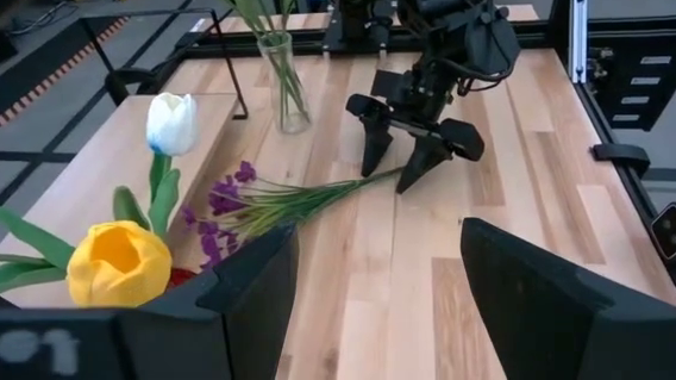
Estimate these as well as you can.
Q: Quick sanity check: is the white tulip at pixel (171, 118) closer than 9 centimeters to the end effector tips?
A: no
Q: Quick sanity check: is the yellow bloom at pixel (119, 267) closer than 4.5 centimeters to the end effector tips?
A: no
